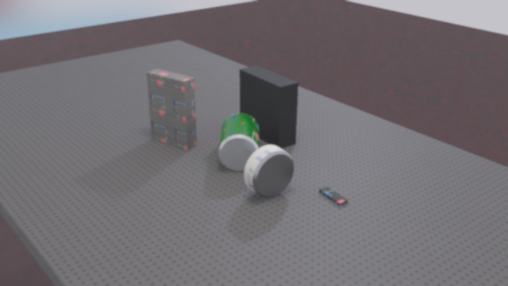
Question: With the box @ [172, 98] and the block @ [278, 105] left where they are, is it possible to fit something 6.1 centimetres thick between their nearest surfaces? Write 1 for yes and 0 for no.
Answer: 1

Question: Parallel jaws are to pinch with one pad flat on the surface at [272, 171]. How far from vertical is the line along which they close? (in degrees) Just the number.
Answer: 90

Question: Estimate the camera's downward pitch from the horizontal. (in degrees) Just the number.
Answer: 25

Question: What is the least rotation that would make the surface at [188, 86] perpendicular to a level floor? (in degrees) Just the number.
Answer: 0

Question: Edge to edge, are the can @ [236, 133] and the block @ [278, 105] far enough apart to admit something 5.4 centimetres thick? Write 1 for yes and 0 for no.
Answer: 0

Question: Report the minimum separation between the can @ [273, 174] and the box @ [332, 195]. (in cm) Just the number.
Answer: 5.0

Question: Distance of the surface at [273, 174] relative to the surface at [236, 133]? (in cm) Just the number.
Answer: 12.1

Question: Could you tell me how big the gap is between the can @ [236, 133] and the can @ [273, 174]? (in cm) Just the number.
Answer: 5.5

